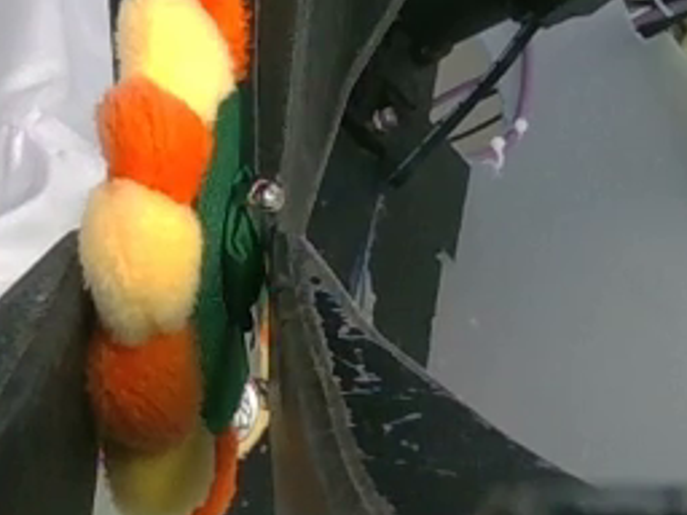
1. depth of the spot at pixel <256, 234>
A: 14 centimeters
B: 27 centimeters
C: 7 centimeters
A: 14 centimeters
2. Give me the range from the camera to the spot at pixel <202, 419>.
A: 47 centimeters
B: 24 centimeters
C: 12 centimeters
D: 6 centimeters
C: 12 centimeters
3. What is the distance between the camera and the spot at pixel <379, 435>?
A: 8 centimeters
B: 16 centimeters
A: 8 centimeters
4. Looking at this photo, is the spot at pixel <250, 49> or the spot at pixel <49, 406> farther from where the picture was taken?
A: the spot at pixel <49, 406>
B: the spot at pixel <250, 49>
B: the spot at pixel <250, 49>
